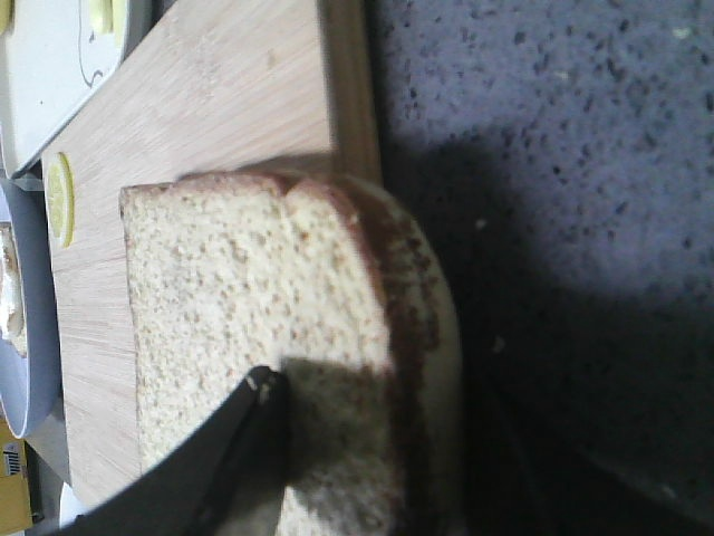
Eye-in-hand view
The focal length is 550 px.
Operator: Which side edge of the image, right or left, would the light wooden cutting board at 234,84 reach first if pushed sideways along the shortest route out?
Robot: left
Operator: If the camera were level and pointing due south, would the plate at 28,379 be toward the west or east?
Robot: east
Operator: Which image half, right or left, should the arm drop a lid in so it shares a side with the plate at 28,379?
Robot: left
